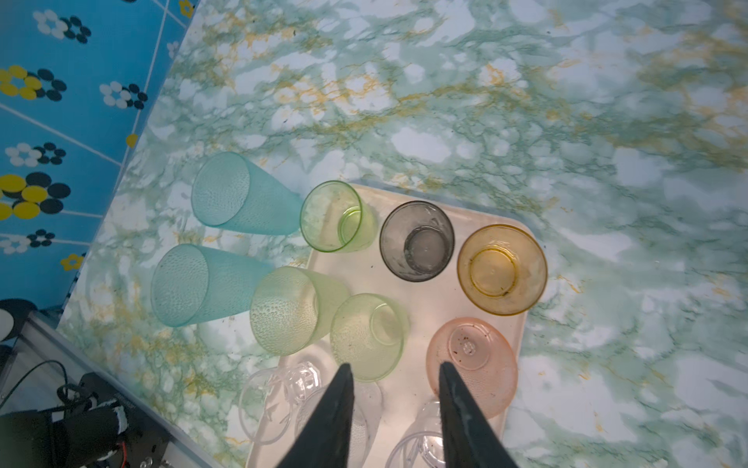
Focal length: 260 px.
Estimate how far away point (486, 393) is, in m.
0.213
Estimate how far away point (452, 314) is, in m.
0.303
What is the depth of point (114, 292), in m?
0.455
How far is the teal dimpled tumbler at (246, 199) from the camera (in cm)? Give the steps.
Real span ≈ 7.2 cm
Endpoints: (241, 231), (253, 163)
Apparent span = √((253 − 241)² + (231 − 163)²) = 69 px
Depth = focal length × real span / apparent span = 260 × 7.2 / 69 = 27.1 cm
